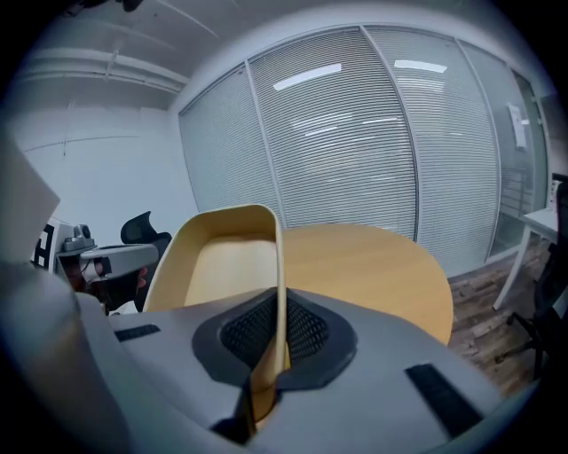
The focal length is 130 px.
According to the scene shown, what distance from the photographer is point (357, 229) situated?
2.353ft

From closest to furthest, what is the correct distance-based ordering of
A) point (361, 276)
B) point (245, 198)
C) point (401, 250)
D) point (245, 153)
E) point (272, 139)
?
1. point (361, 276)
2. point (401, 250)
3. point (272, 139)
4. point (245, 153)
5. point (245, 198)

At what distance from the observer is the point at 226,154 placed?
114.5 cm

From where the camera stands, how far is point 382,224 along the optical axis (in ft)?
2.95

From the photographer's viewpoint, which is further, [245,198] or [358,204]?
[245,198]

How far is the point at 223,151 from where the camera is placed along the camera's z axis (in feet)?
3.75

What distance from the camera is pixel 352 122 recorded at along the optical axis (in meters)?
0.74

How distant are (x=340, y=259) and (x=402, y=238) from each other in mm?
319

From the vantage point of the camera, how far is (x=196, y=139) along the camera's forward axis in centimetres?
120.5

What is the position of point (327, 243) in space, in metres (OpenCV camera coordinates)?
(0.215, 0.095, 0.640)

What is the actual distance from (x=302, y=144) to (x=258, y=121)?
43.9 centimetres

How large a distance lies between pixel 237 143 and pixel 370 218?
1.29 metres

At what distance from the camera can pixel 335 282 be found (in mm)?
377

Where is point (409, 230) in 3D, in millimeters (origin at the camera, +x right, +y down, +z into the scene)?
(987, 55, 830)

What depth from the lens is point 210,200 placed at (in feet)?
4.54

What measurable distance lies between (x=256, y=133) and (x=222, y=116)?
0.46m

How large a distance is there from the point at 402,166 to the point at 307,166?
69.9 centimetres

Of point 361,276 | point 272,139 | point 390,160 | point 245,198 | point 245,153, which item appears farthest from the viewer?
point 245,198

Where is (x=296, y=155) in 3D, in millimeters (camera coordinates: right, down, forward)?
(96, -523, 955)

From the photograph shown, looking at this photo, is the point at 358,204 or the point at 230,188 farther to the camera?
the point at 230,188

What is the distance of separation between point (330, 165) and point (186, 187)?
5.289ft

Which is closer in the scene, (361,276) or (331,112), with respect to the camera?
(361,276)

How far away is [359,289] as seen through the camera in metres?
0.32
